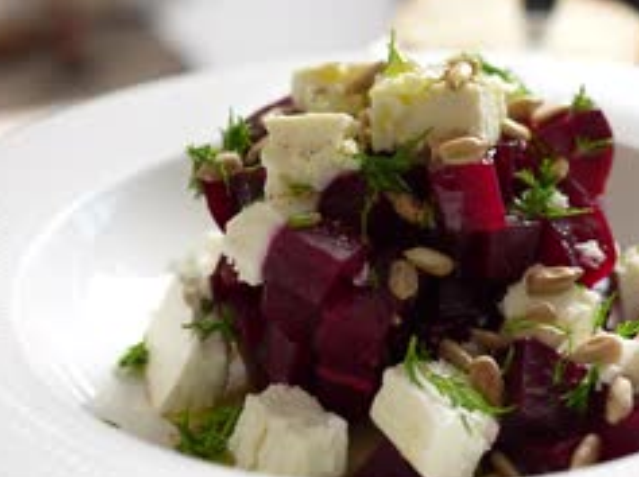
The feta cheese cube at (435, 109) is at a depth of 38 cm.
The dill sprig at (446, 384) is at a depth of 37 cm.
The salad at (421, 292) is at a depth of 39 cm.
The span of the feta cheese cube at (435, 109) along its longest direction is 3 cm.
